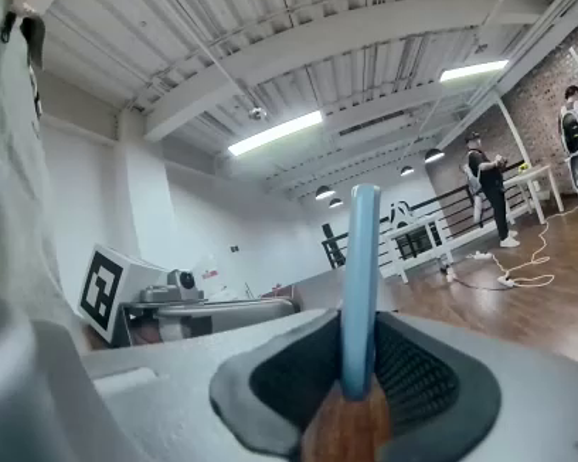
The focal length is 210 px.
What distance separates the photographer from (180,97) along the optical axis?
1934mm

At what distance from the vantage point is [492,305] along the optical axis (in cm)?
116.8

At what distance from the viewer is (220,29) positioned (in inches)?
57.48

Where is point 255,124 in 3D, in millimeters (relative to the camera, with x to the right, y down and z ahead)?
(-560, -1574, 3106)

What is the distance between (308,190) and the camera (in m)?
5.62

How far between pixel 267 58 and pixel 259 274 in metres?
3.18

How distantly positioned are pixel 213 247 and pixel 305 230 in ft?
10.33

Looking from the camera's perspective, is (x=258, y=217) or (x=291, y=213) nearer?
(x=258, y=217)

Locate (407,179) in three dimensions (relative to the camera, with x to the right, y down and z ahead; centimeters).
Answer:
(293.7, -130.9, 476.3)

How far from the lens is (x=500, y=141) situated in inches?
108.54

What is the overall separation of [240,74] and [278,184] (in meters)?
3.44

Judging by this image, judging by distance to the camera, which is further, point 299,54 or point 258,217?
point 258,217

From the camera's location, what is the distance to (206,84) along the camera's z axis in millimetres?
1825

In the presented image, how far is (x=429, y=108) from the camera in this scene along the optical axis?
333.0 centimetres

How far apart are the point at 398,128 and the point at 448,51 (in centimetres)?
217.5

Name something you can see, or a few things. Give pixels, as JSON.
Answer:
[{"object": "knife", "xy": [359, 278]}]

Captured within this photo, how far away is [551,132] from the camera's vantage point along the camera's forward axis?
153.7 centimetres
